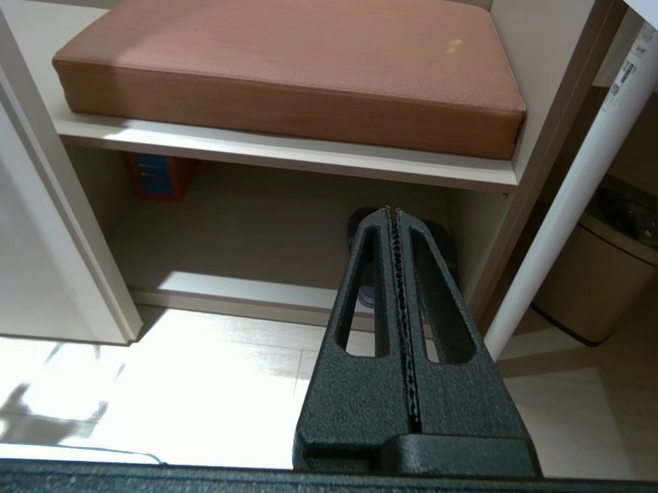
In this picture, how far from the camera is the brown cushioned bench at 292,69?
(A) 32 centimetres
(B) 63 centimetres
-> B
how far away is the surface at 650,296 from the camera in this shot
(A) 101 centimetres
(B) 54 centimetres
-> A
Along the viewing direction, how far away is the surface at 635,300?
(A) 208 centimetres
(B) 81 centimetres
(C) 130 centimetres
-> B
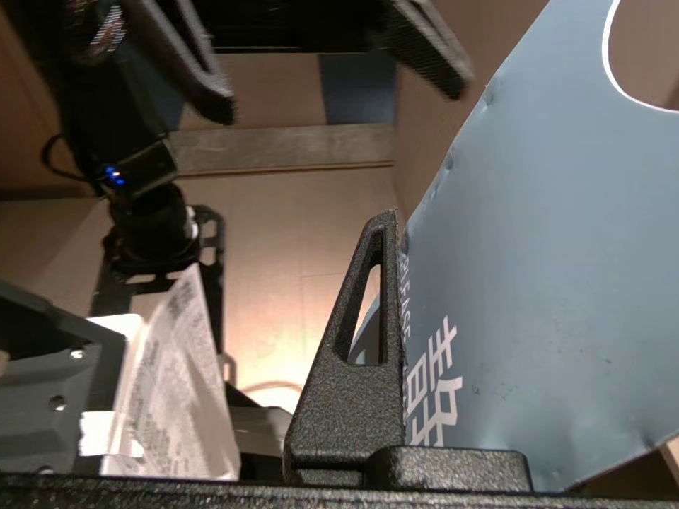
In this picture, how far from the camera is the surface at 241,378?
(A) 67 centimetres
(B) 264 centimetres
(C) 167 centimetres
(D) 106 centimetres
-> D
how far away is the surface at 26,227 from the camera in this shot
(A) 141 centimetres
(B) 73 centimetres
(C) 37 centimetres
-> A
Along the viewing direction, how far away is the surface at 215,449?
(A) 26 centimetres
(B) 41 centimetres
-> B
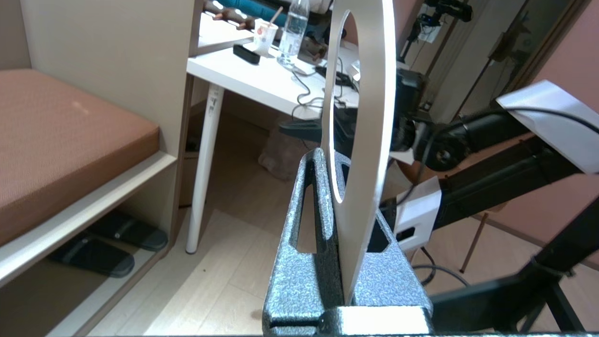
In this picture, how far from the camera is the white desk at 260,79?
(A) 53 centimetres
(B) 115 centimetres
(C) 78 centimetres
-> C
how far away is the surface at 54,154 from the camera in this shot
(A) 23 centimetres
(B) 64 centimetres
(C) 107 centimetres
(D) 38 centimetres
-> B
Along the viewing direction, how far away is the surface at 561,204?
(A) 189 centimetres
(B) 116 centimetres
-> A
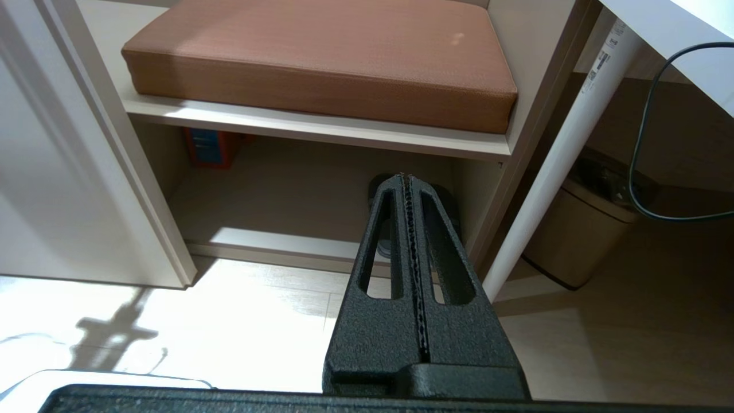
In this picture, how far from the camera is the bin at 578,229?
(A) 132 centimetres
(B) 83 centimetres
-> B
how far away is the surface at 211,310 from the camera in this shot
(A) 247 centimetres
(B) 84 centimetres
(C) 423 centimetres
(D) 144 centimetres
-> B
Along the viewing direction, how far away is the surface at 674,270?
(A) 331 centimetres
(B) 100 centimetres
(C) 182 centimetres
-> B
